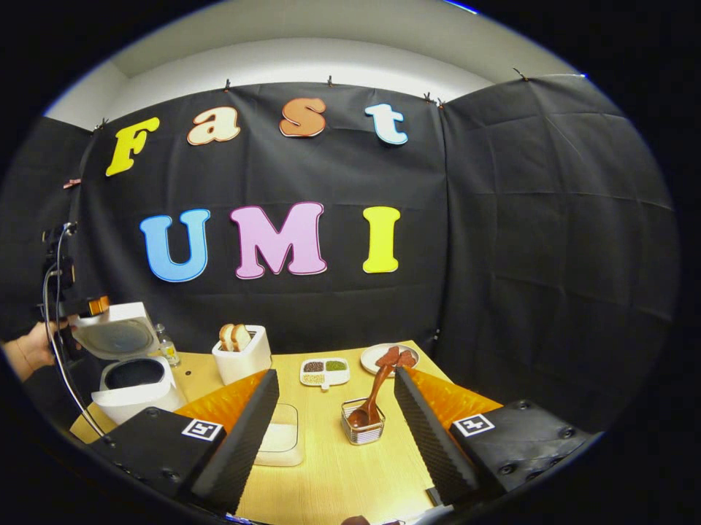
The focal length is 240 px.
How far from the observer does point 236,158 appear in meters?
0.787

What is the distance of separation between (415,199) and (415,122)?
51.1cm

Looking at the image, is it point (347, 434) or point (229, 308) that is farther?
point (229, 308)

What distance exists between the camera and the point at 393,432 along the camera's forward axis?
16.18 inches

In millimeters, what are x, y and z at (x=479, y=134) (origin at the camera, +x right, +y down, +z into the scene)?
(638, -703, 852)

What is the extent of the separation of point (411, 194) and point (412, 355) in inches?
30.24

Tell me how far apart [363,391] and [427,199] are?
3.089ft

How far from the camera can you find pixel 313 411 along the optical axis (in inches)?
19.87

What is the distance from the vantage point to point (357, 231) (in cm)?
95.8

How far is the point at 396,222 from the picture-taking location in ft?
3.285

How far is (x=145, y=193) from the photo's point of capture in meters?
0.659

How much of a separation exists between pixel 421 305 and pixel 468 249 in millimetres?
377

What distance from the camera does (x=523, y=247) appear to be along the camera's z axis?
2.434 ft

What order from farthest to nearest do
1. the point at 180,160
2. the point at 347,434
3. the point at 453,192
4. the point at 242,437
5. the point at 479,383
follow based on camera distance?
the point at 453,192 → the point at 479,383 → the point at 180,160 → the point at 347,434 → the point at 242,437

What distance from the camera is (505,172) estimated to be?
2.548ft

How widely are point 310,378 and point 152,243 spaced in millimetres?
855

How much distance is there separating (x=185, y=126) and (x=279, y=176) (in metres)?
0.564

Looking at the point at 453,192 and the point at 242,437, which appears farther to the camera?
the point at 453,192

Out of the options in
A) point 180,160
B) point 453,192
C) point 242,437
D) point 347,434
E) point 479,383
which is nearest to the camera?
point 242,437

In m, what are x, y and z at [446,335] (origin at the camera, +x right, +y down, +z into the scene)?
(0.493, 0.411, 1.075)

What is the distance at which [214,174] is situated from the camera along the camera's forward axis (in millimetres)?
770

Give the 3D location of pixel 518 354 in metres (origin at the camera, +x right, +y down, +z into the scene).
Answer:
(0.697, 0.414, 0.706)
